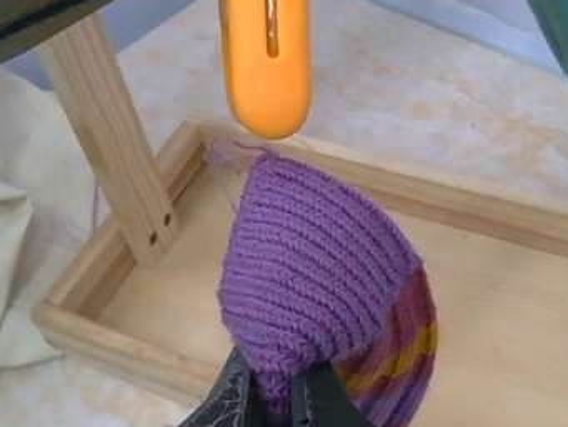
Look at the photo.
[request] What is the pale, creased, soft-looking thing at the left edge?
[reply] A piece of cloth
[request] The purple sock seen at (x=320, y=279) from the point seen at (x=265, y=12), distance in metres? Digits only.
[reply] 0.049
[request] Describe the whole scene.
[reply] A dark gripper at the bottom holds a knitted item above a shallow wooden tray or frame with an upright wooden post. A rounded orange object hangs above it, and pale cloth lies at the left. The surface underneath has a mottled, light stone-like look.
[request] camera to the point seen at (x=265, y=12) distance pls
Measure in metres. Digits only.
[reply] 0.130
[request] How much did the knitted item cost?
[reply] The photo can't tell.
